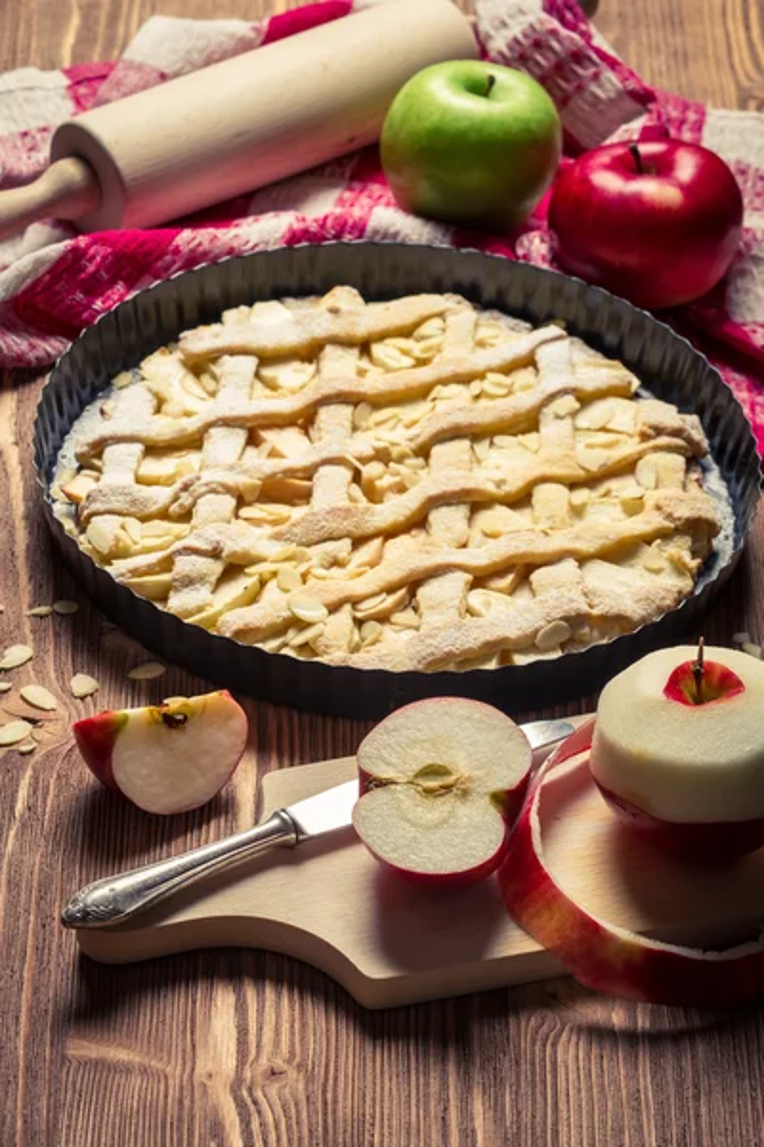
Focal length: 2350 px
estimated width of the red apple at 648,220 (mm): 86
the red apple at 648,220 or the kitchen knife at 245,844 in front: kitchen knife
the apple pie at 392,482 long side (mm): 266
the green apple at 470,144 width estimate (mm): 83
object width the apple slice at 442,788 (mm): 63
